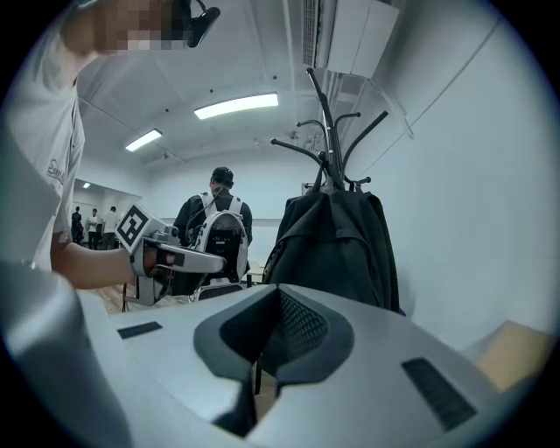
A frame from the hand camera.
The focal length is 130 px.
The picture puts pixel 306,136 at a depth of 2.37 metres.
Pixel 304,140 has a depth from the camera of 2.50 metres.
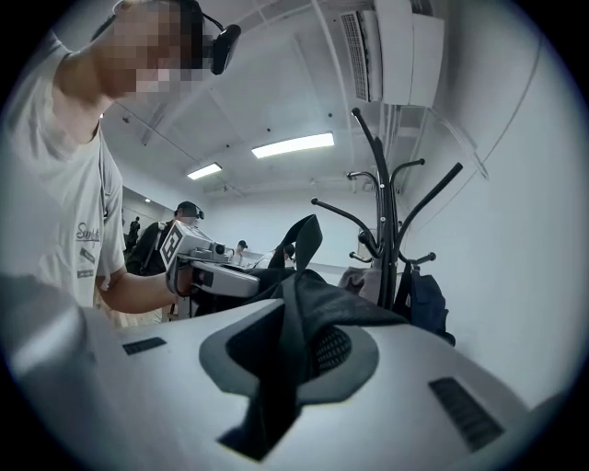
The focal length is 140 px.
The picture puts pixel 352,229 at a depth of 2.54 metres.
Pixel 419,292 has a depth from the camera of 0.21 metres.
